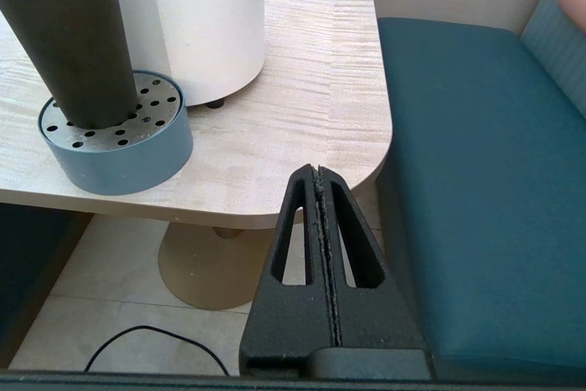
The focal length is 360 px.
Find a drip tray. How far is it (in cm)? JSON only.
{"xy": [121, 154], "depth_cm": 27.6}
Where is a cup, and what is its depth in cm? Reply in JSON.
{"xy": [71, 55], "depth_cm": 23.9}
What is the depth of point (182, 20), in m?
0.306
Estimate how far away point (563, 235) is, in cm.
66.9
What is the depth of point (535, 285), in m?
0.602
